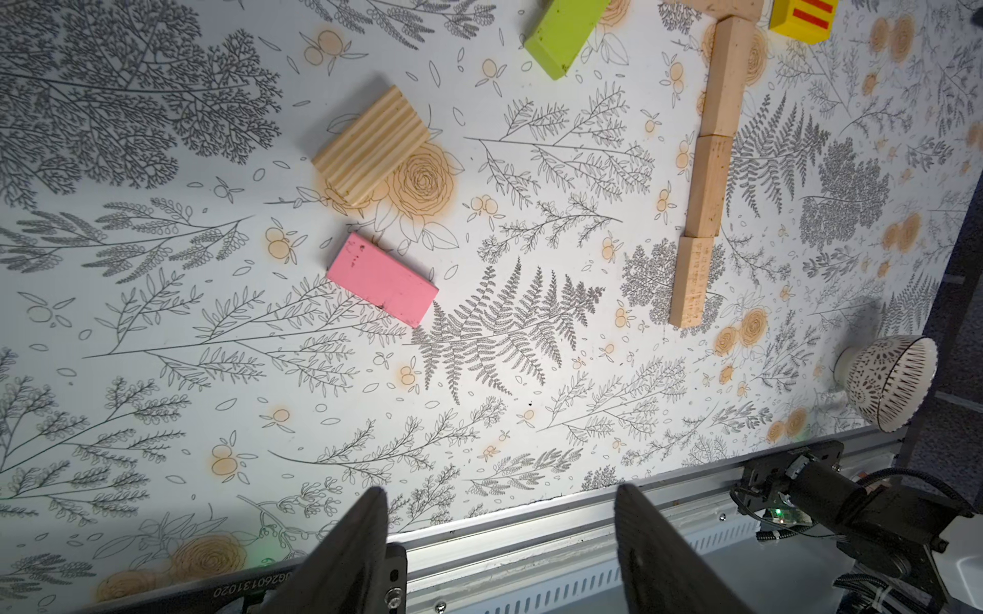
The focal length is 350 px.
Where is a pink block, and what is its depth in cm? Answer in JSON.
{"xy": [381, 280], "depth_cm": 20.5}
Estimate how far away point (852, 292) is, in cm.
42.0
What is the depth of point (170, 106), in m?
0.166
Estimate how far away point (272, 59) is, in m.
0.175
